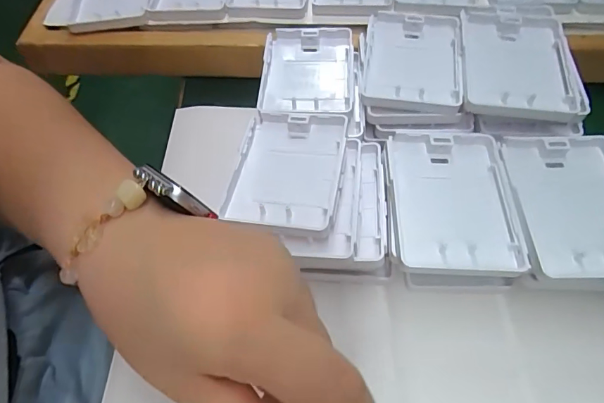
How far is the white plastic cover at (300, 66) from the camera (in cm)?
31.9
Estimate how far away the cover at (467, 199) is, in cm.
24.3
